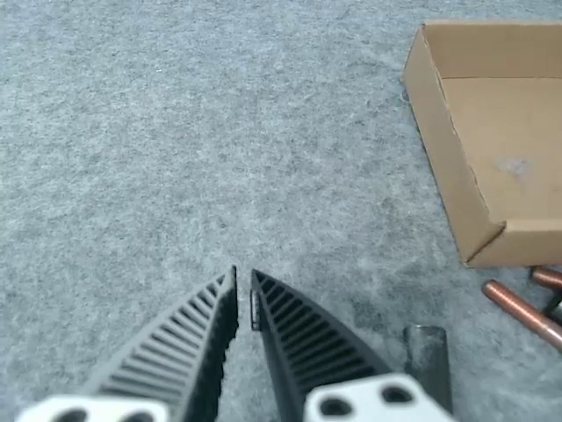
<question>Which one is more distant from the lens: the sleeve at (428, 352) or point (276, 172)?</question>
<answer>point (276, 172)</answer>
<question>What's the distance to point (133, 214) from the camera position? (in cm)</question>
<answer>20 cm</answer>
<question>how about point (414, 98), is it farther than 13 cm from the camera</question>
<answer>yes</answer>
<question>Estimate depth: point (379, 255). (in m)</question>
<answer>0.19 m</answer>
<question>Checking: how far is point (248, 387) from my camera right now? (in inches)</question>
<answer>6 in</answer>
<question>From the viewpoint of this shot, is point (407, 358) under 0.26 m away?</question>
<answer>yes</answer>
